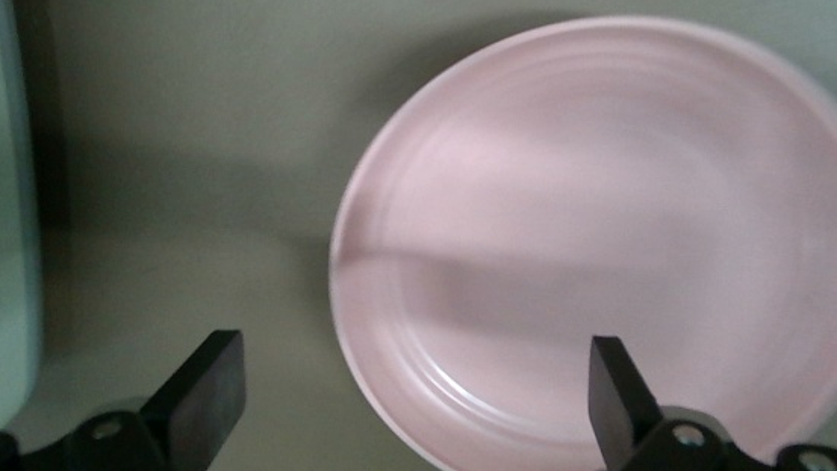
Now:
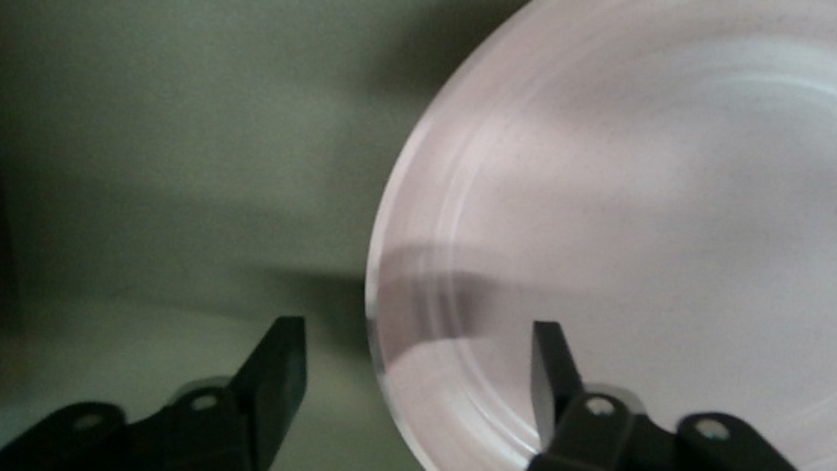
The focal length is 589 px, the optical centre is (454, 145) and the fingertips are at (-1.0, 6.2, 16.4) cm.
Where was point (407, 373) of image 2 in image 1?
[356, 321]
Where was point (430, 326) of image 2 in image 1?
[376, 279]
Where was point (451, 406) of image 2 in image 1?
[386, 348]
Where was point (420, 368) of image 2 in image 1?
[365, 316]
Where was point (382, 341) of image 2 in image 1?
[339, 298]
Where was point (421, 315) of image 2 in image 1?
[371, 273]
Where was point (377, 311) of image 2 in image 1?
[338, 272]
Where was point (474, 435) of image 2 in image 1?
[401, 372]
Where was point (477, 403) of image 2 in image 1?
[403, 344]
